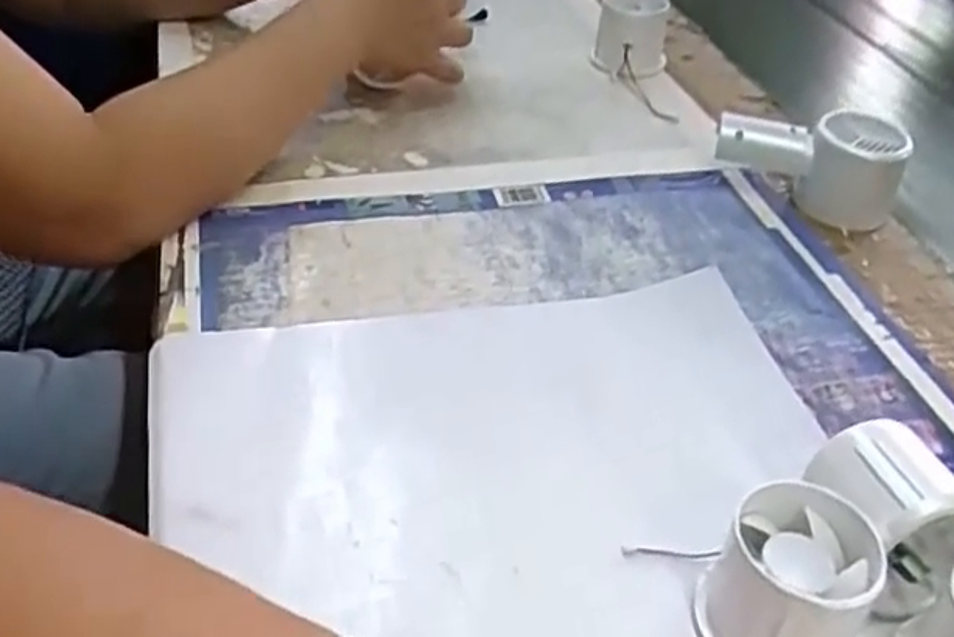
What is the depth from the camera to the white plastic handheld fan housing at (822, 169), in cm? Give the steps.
Edge pixels: (717, 122), (898, 189)
Actual size across the view ≈ 11.9 cm
Size in pixels = √((898 − 717)² + (189 − 122)²) = 193 px
Focal length ≈ 950 px
Depth = focal length × actual size ÷ size in pixels = 950 × 11.9 ÷ 193 = 58.6 cm
